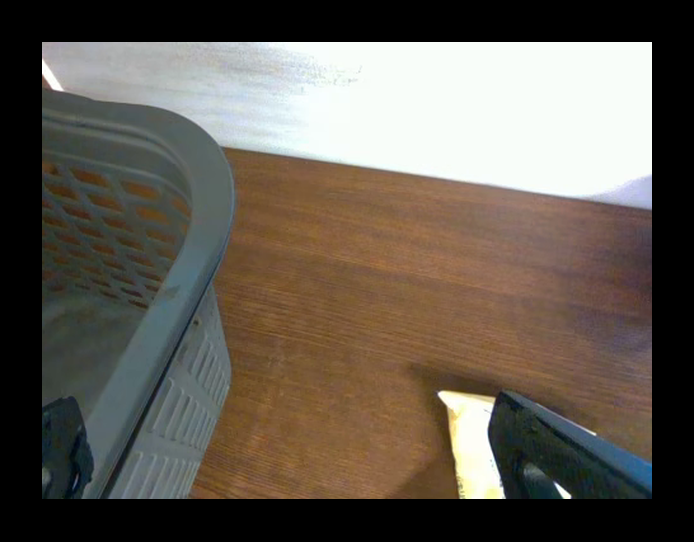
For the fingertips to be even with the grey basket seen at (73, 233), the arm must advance 23.2 cm.
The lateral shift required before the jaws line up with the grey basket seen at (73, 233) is 17.0 cm left.
